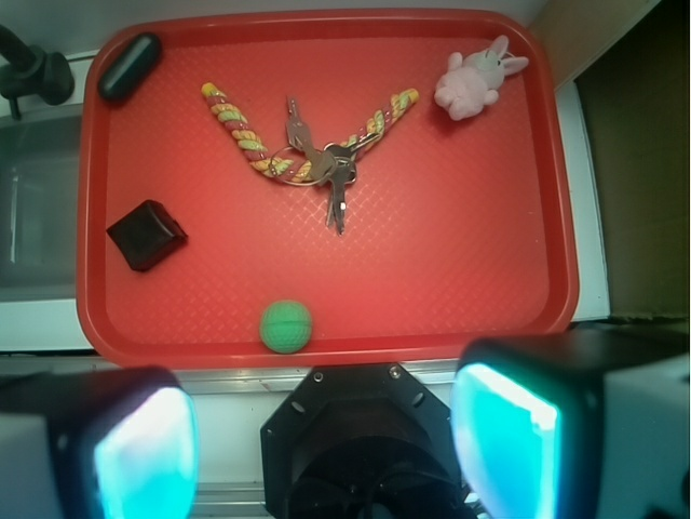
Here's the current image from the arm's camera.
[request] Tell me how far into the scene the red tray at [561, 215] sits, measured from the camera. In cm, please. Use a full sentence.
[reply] The camera is separated from the red tray at [561, 215] by 29.2 cm.
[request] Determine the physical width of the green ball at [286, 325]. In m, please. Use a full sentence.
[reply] The green ball at [286, 325] has a width of 0.039 m.
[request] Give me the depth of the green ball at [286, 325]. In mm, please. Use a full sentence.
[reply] Seen from the camera, the green ball at [286, 325] lies at a depth of 263 mm.
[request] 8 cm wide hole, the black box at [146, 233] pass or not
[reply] yes
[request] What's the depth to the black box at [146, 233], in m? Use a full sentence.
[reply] In this image, the depth of the black box at [146, 233] is roughly 0.278 m.
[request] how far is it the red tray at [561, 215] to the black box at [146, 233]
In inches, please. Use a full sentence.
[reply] The Euclidean distance from the red tray at [561, 215] to the black box at [146, 233] measures 13.5 in.
